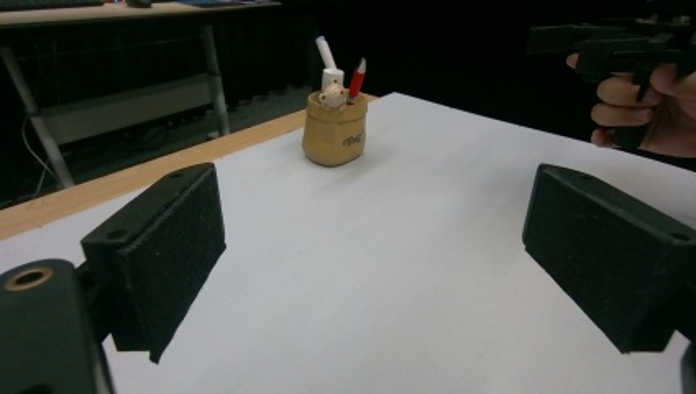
Looking at point 389,278 and point 645,268, the camera sits closer to point 645,268.
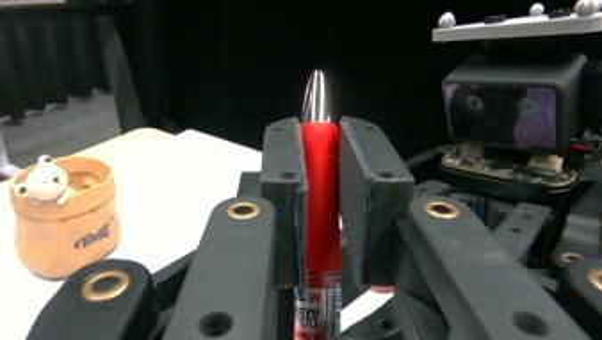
Looking at point 545,228 and point 170,86, the camera sits closer to point 545,228.
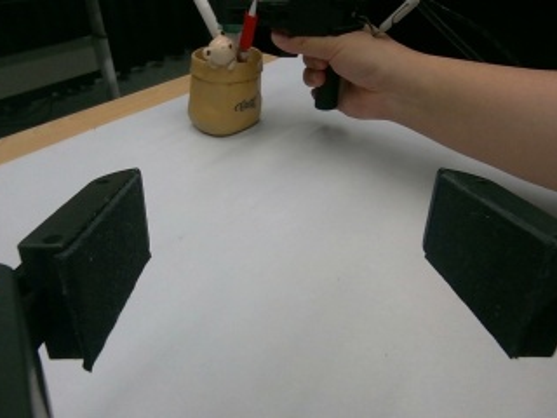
Looking at point 140,61 and point 463,310, the camera sits closer to point 463,310.
